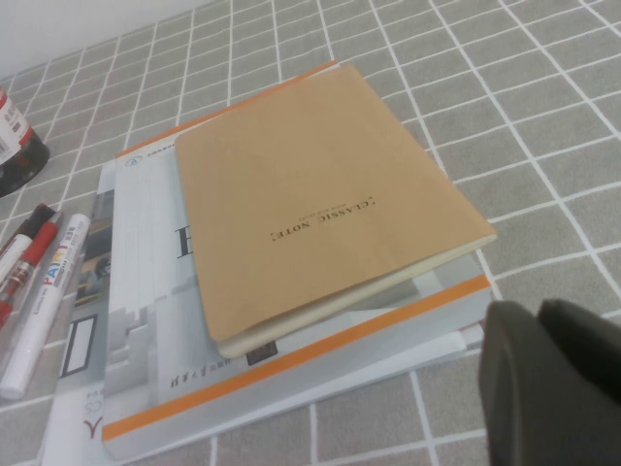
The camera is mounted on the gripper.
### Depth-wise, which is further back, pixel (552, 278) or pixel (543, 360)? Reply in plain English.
Looks like pixel (552, 278).

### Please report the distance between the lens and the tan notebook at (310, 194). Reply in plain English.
Somewhere near 34.3 centimeters.

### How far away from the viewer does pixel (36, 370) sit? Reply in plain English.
Close to 35.8 centimeters.

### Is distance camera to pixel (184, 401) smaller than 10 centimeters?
no

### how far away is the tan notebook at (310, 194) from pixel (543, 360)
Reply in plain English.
I get 26.0 centimeters.

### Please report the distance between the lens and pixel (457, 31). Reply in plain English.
Approximately 48.2 centimeters.

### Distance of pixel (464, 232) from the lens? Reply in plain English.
It's roughly 27.9 centimeters from the lens.

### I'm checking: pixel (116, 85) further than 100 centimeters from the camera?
no

